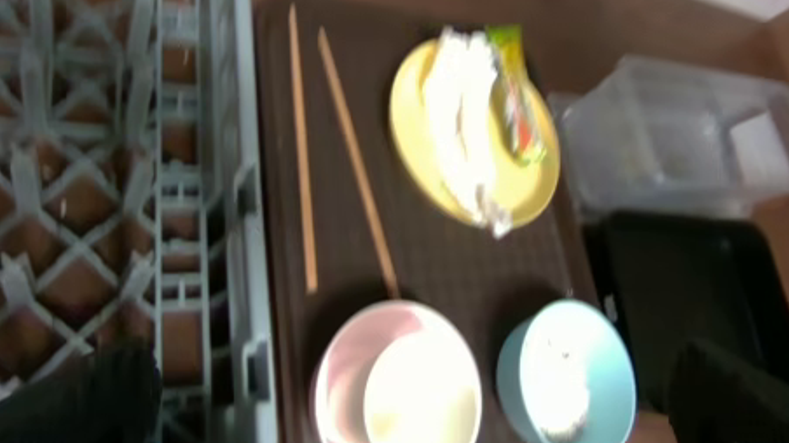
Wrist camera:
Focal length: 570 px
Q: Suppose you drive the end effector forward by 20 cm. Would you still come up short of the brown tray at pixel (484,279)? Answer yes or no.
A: yes
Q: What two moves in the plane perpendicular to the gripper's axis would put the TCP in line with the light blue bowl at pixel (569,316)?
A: The in-plane displacement from the gripper axis to the light blue bowl at pixel (569,316) amounts to 5.5 in right and 9.7 in down.
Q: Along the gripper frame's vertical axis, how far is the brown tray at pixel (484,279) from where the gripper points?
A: The TCP, moving up or down in gripper coordinates to center on the brown tray at pixel (484,279), needs to go 8.9 in down.
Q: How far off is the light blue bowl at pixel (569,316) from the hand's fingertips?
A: The light blue bowl at pixel (569,316) is 16.3 in away.
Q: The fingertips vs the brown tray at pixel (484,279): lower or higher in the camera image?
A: In the camera image, the fingertips appear lower than the brown tray at pixel (484,279).
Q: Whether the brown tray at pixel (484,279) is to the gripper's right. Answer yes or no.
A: yes
